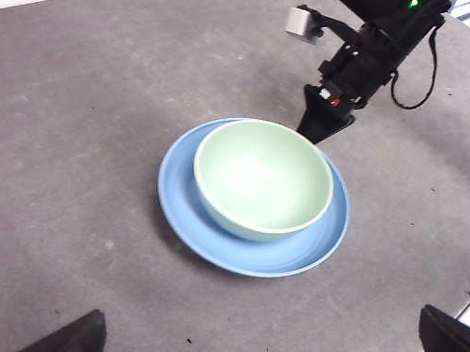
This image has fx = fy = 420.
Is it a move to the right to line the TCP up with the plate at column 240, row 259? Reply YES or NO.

NO.

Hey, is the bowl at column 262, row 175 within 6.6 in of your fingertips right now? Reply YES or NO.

NO.

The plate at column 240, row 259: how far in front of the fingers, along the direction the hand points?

0.290 m.

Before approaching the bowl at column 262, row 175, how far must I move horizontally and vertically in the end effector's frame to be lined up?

0.003 m left, then 0.058 m down.

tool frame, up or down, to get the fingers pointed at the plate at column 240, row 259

Down.

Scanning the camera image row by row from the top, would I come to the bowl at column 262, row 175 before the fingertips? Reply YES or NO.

YES.

